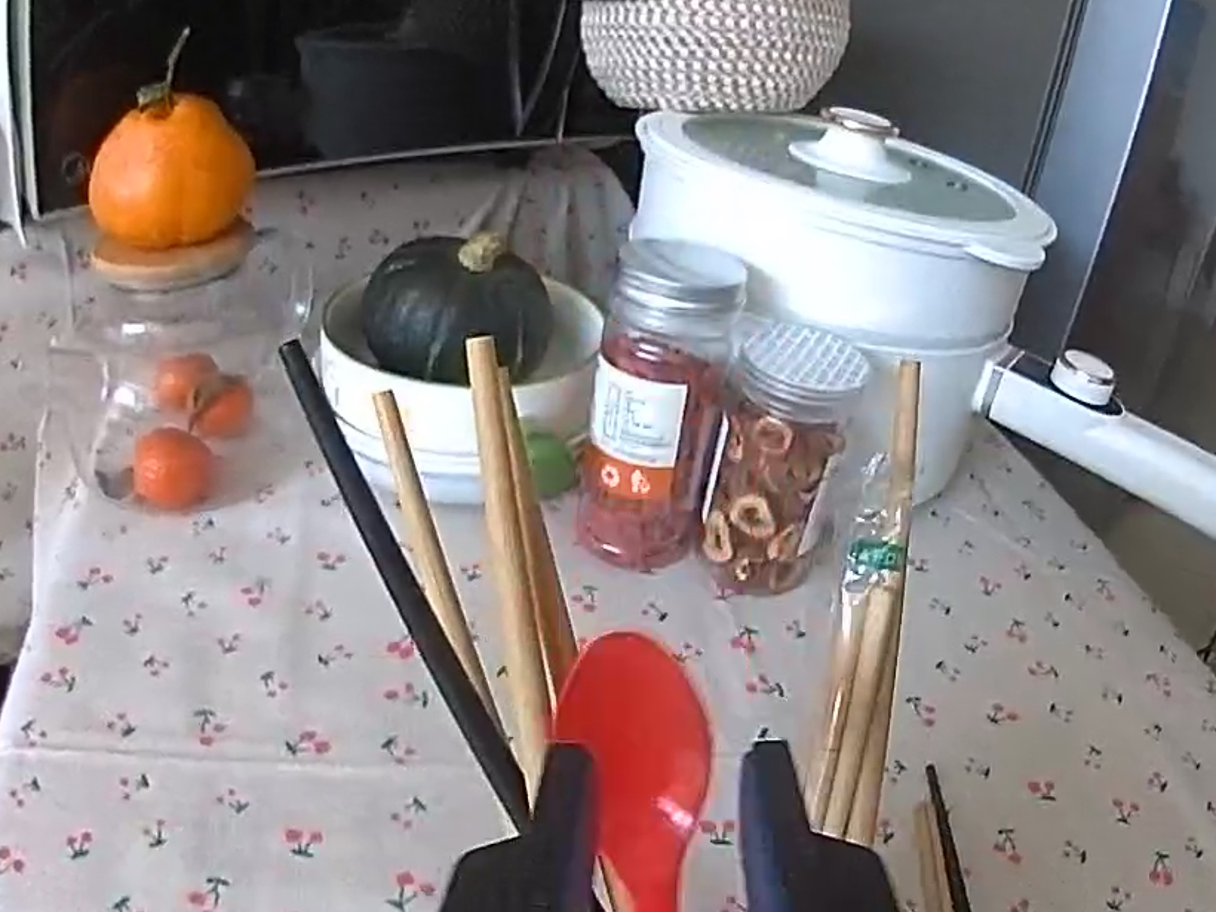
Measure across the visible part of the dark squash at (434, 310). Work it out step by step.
True size ≈ 9.7 cm
Opposite edges: (360, 315), (550, 304)
Size in the image = √((550 - 360)² + (315 - 304)²) = 190 px
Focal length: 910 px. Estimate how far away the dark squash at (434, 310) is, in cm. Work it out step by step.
Distance = focal length × true size / size in the image = 910 × 9.7 / 190 = 46.5 cm
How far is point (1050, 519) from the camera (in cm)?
54.8
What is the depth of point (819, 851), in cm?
8.7
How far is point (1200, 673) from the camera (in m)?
0.450
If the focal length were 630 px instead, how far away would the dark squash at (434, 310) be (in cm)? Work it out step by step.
Distance = focal length × true size / size in the image = 630 × 9.7 / 190 = 32.2 cm
